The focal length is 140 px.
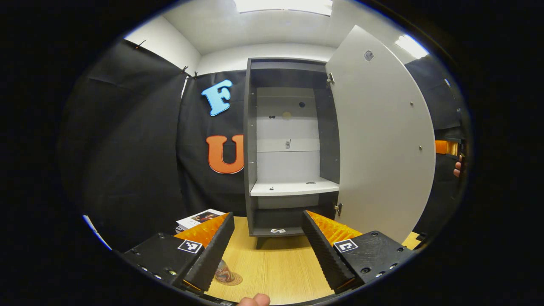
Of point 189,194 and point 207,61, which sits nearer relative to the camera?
point 189,194

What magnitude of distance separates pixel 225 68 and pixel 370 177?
1.70 metres

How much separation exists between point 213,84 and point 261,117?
673 mm

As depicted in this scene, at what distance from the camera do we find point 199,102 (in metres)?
0.91

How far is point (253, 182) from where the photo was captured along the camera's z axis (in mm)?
506

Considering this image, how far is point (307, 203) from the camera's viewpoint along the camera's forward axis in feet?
2.25

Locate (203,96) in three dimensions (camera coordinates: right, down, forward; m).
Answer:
(-0.548, -0.529, 0.920)

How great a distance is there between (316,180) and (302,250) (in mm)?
386

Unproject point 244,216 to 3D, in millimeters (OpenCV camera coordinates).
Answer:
(-185, 492, 845)

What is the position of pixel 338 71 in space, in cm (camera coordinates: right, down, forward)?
(26.3, -36.4, 38.5)

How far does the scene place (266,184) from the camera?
1.925 feet

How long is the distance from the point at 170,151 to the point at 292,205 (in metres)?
0.88

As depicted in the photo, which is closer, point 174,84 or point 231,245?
point 231,245

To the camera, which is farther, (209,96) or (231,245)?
(209,96)

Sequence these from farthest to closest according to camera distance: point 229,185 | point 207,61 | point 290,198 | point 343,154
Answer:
point 207,61 > point 229,185 > point 290,198 > point 343,154

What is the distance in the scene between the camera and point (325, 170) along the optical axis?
24.59 inches

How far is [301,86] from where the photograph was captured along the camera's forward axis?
26.39 inches

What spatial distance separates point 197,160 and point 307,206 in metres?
0.78

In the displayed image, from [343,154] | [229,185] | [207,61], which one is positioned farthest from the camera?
[207,61]

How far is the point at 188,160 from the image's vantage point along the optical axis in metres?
0.84

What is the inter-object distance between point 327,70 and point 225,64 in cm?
133.1

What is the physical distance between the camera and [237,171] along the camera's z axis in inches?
33.33

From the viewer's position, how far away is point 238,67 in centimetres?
120.8
